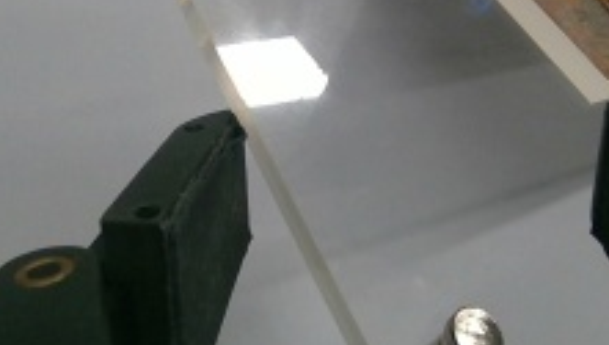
(1) the depth at the point at (310, 340)? A rough figure will do.
Solution: 14 centimeters.
(2) Please report the distance between the lens and the point at (108, 100). A rough figure will do.
Solution: 15 centimeters.
(3) What depth would a depth sensor at the camera report for the point at (70, 28)? A rough figure will do.
Solution: 16 centimeters.
(4) Does the camera see the point at (17, 224) at a greater distance than the point at (139, 247)? Write 1 for yes and 0 for no.
Solution: 1
(5) Under 9 centimeters from the camera, the point at (59, 4)? Write 1 for yes and 0 for no.
Solution: 0
(6) Quick check: how far is the point at (70, 28) from the point at (260, 327)? A rough figure will do.
Solution: 9 centimeters.
